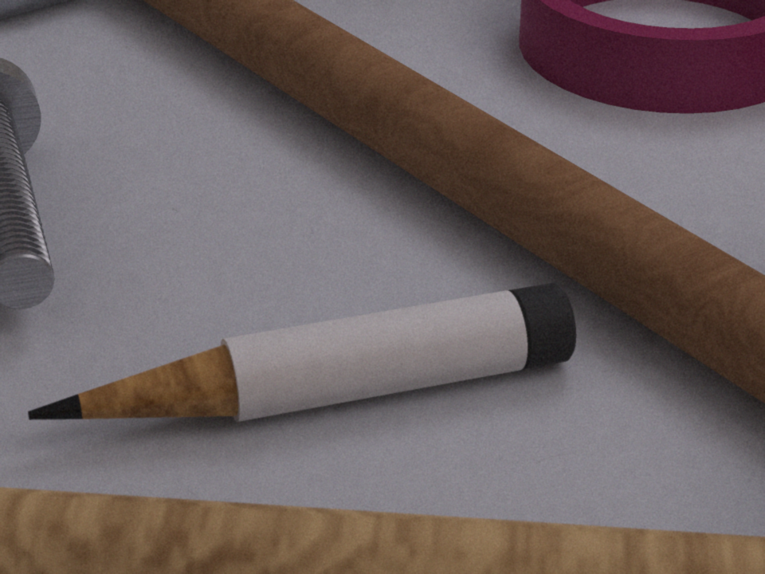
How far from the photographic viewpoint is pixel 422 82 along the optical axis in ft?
1.597

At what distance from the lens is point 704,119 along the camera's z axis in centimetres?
52.4

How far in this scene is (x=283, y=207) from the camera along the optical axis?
480 mm

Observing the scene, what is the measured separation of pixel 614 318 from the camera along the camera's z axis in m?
0.436

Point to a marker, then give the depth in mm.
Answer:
(343,359), 394 mm

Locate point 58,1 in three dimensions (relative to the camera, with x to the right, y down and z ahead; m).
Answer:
(-0.107, -0.094, 0.584)

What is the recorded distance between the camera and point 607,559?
0.325 metres

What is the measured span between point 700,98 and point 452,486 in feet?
0.629

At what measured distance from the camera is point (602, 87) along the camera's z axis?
530 millimetres

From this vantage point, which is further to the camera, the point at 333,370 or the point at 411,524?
the point at 333,370

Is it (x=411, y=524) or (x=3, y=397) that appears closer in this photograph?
(x=411, y=524)

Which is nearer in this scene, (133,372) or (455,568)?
(455,568)

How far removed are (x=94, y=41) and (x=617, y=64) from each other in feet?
0.552

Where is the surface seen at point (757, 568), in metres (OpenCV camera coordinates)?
(0.069, 0.051, 0.323)

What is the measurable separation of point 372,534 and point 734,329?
112 mm

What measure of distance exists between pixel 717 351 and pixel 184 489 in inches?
4.88

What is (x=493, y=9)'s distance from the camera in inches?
23.20

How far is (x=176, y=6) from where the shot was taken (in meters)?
0.557
